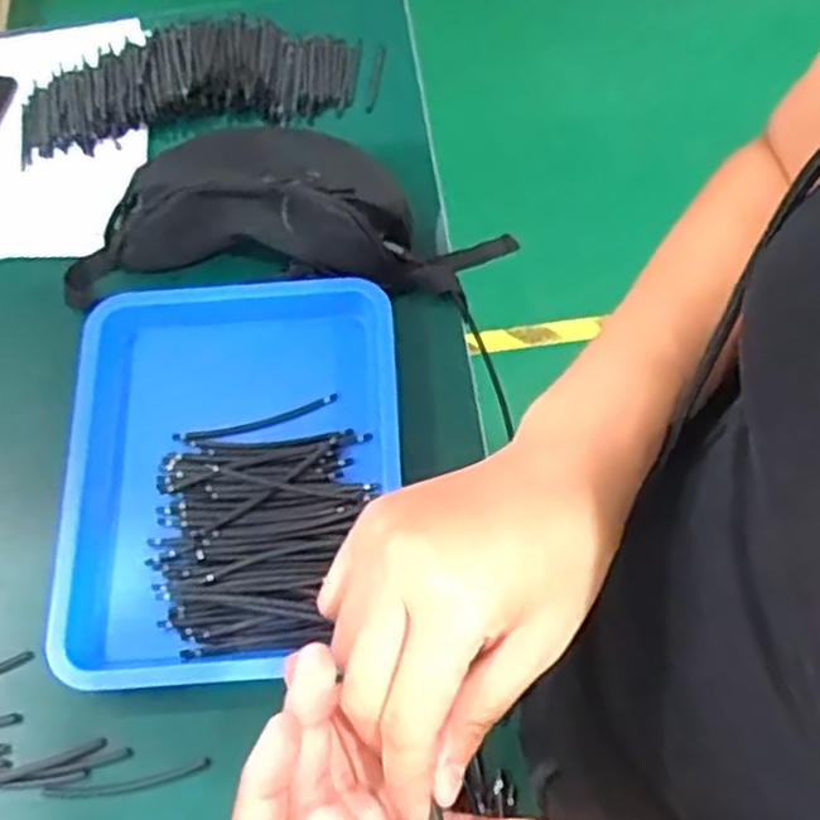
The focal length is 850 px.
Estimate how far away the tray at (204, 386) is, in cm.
69.2
